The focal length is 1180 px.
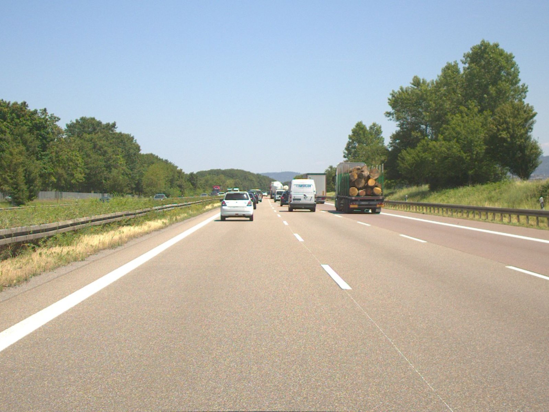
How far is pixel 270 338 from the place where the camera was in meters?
12.1

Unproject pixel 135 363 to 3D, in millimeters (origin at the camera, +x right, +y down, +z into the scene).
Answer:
(-1222, 1366, 10288)

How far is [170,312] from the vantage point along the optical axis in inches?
573

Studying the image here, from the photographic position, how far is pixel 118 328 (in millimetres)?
12889

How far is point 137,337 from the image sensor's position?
12018mm

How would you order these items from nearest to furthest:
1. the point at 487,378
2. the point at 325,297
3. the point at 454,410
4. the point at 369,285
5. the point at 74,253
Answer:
1. the point at 454,410
2. the point at 487,378
3. the point at 325,297
4. the point at 369,285
5. the point at 74,253

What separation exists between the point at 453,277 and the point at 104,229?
16.3m

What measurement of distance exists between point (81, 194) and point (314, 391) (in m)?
27.0

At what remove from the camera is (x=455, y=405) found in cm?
837

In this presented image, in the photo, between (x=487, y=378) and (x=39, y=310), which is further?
(x=39, y=310)

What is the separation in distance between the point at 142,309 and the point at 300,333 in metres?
3.14

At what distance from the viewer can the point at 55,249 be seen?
1029 inches

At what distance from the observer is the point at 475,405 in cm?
838

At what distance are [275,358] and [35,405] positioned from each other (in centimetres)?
299

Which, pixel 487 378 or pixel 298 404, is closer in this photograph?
pixel 298 404

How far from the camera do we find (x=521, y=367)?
1037 centimetres

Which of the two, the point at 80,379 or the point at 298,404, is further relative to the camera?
the point at 80,379

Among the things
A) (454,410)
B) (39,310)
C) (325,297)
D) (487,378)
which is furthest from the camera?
(325,297)

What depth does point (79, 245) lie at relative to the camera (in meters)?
28.4

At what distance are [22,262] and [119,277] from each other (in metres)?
3.84

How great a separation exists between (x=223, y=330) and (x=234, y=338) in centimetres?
65

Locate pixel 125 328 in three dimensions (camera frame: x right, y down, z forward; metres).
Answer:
(-1.65, 1.34, 12.93)

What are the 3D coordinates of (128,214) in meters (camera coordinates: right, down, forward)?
(-5.29, 0.31, 42.58)
